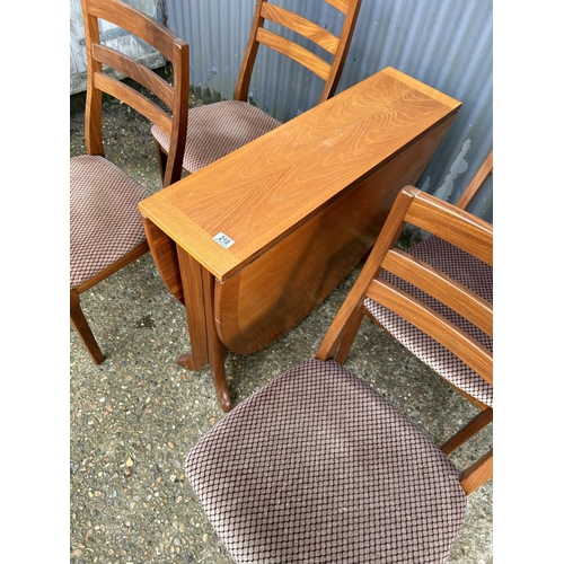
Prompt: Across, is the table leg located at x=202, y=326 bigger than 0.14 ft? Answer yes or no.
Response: yes

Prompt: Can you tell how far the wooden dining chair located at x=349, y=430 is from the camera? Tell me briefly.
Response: The wooden dining chair located at x=349, y=430 appears at a camera distance of 3.7 ft.

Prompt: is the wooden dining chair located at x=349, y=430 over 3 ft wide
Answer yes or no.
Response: no

